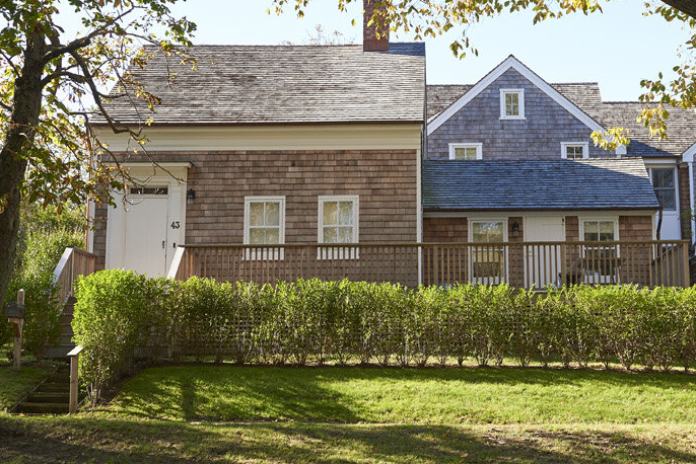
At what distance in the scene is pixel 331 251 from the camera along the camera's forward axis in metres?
17.4

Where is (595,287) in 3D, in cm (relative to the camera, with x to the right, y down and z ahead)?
(398, 89, 1405)

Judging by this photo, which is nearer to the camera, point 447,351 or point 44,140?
point 44,140

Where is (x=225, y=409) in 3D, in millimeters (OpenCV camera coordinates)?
(-1547, 2287, 12005)

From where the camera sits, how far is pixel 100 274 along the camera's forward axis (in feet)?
46.7

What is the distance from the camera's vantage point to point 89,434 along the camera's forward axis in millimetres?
9777

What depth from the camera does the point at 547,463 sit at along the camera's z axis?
8.65 metres

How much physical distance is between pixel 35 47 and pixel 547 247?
9.71m

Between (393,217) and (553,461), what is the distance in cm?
1132

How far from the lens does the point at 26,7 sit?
8.90 meters

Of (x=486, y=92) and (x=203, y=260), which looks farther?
(x=486, y=92)

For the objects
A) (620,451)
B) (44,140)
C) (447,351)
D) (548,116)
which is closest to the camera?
(620,451)

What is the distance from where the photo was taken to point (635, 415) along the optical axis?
11.4 m

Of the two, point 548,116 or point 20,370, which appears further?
point 548,116

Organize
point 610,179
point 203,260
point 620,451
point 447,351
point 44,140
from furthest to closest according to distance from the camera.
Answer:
point 610,179, point 203,260, point 447,351, point 44,140, point 620,451

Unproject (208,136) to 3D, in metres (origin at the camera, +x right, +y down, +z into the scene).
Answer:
(-3.07, -2.17, 20.21)

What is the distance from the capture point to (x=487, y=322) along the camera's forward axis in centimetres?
1403

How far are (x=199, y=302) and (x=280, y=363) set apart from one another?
1.59m

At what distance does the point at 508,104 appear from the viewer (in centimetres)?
2971

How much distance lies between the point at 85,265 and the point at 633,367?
10984 mm

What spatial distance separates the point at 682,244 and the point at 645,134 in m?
17.5

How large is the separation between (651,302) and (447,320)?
3.20 meters

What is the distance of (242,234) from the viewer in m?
20.1
